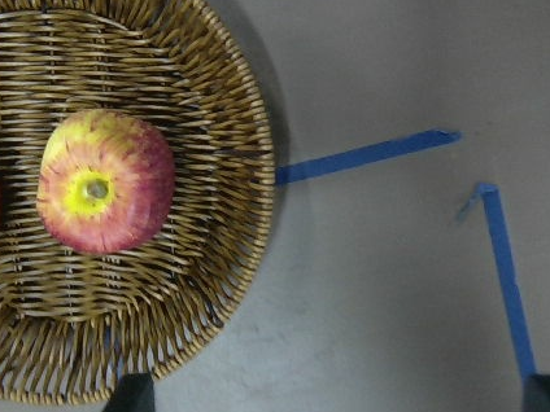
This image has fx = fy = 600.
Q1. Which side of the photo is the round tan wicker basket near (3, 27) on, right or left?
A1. left

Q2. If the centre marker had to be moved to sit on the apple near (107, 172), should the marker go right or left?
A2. left

